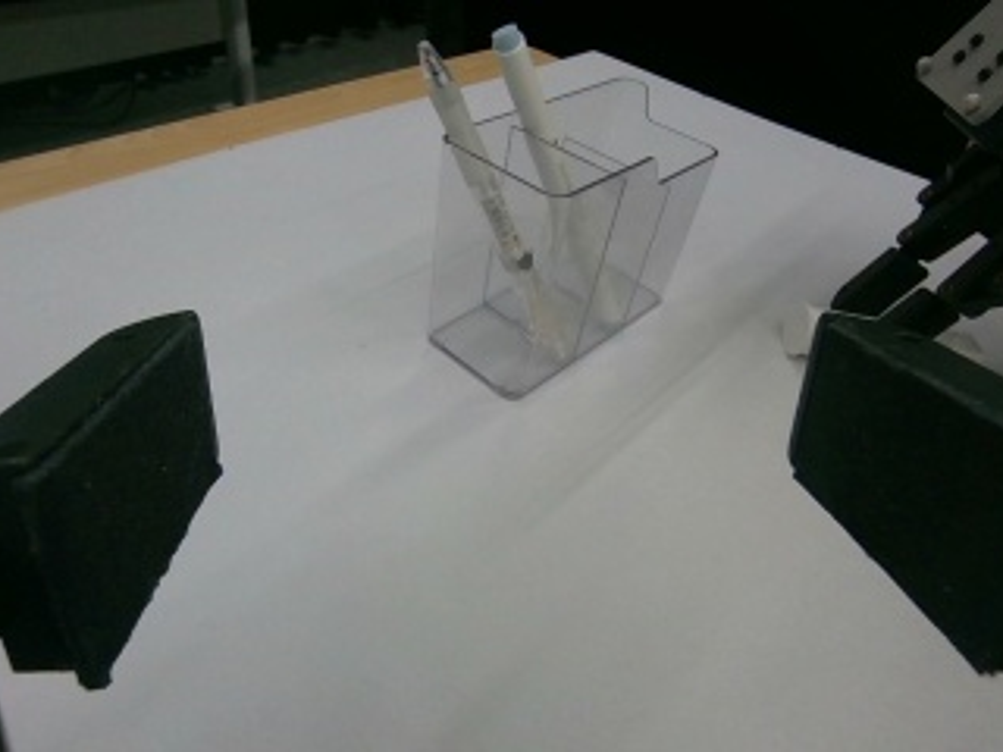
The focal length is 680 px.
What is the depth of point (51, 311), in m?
0.322
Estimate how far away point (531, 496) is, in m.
0.268
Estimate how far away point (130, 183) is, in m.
0.413
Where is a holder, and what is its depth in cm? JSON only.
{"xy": [521, 321], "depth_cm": 28.5}
